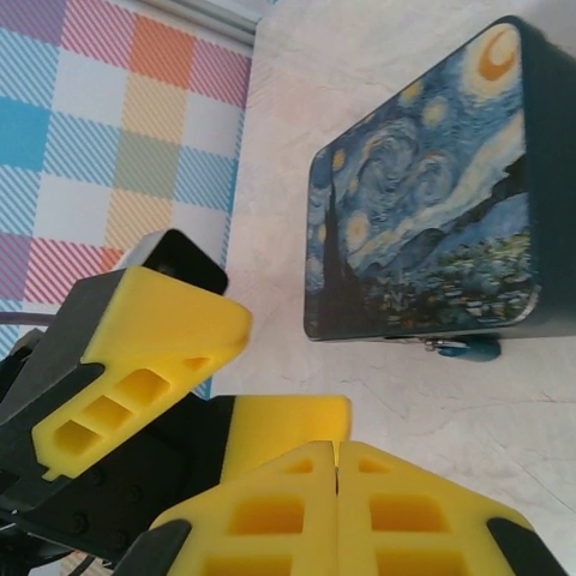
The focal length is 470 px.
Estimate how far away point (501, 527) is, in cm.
6.2
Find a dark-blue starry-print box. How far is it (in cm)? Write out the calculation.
Pixel: (469, 207)
Edges: (464, 44), (469, 333)
Apparent span = √((469 − 464)² + (333 − 44)²) = 289 px
Actual span ≈ 12.9 cm
Depth = focal length × actual span ÷ apparent span = 470 × 12.9 ÷ 289 = 21.0 cm
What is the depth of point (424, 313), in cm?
21.4
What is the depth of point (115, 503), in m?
0.15
